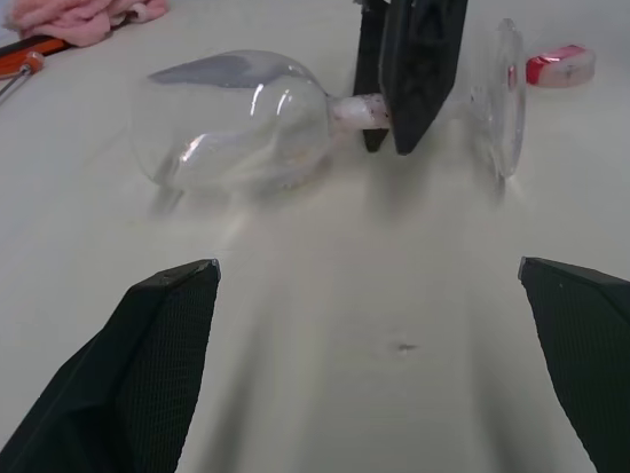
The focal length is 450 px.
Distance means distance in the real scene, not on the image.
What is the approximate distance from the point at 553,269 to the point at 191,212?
0.203 meters

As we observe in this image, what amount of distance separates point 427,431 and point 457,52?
0.428 feet

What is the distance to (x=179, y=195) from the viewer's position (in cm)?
26.8

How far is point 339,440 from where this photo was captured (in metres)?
0.143

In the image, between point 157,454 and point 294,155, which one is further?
point 294,155

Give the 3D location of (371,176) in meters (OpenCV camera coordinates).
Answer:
(0.030, -0.032, 0.241)

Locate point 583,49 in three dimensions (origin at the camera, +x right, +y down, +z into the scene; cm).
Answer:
(16.4, -11.4, 26.7)

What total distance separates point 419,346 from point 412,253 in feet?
0.155

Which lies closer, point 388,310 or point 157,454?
point 157,454

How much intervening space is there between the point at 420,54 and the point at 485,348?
0.350 ft

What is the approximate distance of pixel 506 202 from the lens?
0.208m

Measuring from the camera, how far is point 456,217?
20.7 centimetres

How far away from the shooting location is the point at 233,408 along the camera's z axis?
6.27 inches

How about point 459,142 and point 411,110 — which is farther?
point 459,142

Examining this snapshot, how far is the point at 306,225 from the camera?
22.5cm

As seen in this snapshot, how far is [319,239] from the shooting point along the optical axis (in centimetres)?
21.5

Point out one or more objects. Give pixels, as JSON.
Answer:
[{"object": "wine glass", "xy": [243, 118]}]

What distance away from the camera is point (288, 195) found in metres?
0.245
